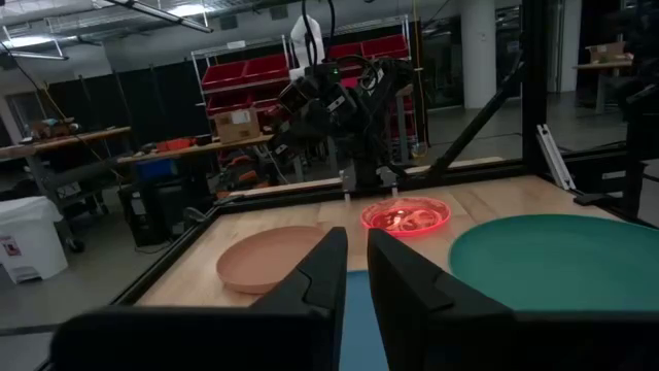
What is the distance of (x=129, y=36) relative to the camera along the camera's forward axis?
4184 mm

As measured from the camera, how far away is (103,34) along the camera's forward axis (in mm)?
4143

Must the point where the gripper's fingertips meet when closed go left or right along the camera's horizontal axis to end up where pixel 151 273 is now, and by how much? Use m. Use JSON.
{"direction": "left", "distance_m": 0.302}

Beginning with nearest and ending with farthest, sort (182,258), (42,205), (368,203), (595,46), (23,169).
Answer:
(182,258)
(368,203)
(42,205)
(23,169)
(595,46)

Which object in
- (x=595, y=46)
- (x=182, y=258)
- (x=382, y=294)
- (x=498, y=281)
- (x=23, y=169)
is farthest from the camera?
(x=595, y=46)

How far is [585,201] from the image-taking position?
583mm

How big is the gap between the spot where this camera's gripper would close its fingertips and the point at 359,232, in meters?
0.49

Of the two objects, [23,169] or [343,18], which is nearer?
[23,169]

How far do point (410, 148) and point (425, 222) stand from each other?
3.10 meters

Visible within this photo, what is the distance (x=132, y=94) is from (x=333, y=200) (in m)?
4.00

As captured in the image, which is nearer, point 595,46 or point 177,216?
point 177,216

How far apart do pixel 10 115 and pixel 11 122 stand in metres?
0.09

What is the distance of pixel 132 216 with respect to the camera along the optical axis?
2.83 m

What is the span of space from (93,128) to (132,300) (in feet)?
14.15

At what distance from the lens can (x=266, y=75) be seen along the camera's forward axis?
11.198 ft

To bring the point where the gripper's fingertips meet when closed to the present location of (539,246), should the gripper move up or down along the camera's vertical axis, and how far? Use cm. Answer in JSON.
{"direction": "down", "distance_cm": 5.9}

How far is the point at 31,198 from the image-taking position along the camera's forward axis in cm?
255.7

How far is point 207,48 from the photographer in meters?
4.18

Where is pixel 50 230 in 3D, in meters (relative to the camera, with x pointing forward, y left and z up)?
(2.553, 2.179, -0.322)

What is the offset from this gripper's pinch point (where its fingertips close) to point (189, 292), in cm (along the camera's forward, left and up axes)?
(37.0, 21.6, -13.0)

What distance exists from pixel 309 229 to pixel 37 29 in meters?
5.36

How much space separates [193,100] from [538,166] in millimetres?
3855

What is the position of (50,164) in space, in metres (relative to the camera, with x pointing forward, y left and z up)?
(3.284, 2.803, 0.242)

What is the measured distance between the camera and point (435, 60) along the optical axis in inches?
169.38

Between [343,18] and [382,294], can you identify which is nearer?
[382,294]

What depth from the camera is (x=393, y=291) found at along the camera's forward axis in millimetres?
78

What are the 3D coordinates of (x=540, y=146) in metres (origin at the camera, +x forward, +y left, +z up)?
(0.706, -0.443, 0.089)
